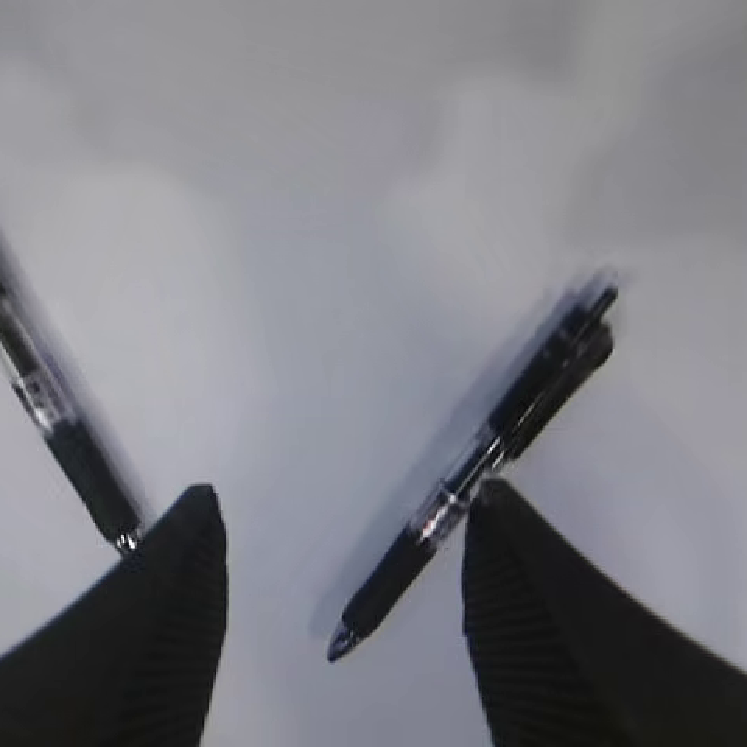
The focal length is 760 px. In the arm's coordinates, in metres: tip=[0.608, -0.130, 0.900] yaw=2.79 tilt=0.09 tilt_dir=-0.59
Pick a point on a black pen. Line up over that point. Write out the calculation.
Black pen: pixel (578, 349)
Going straight down, the gripper lands at: (365, 291)
Gap right in the picture ≈ 0.058 m
Gap up in the picture ≈ -0.012 m
Picture right, in the arm's axes = (cos(yaw), sin(yaw)) = (cos(2.79), sin(2.79)) = (-0.939, 0.344)
Picture up, in the arm's axes = (-sin(yaw), cos(yaw)) = (-0.344, -0.939)
Move = gap right * picture right + gap up * picture up = 0.058 * (-0.939, 0.344) + (-0.012) * (-0.344, -0.939) = (-0.050, 0.031) m
New position = tip + move = (0.608, -0.130) + (-0.050, 0.031) = (0.558, -0.099) m
Distance to move = sqrt((-0.050)^2 + 0.031^2) = 0.059 m
Lined up before the move (within 0.02 m)? 0.059 >= 0.02, so no
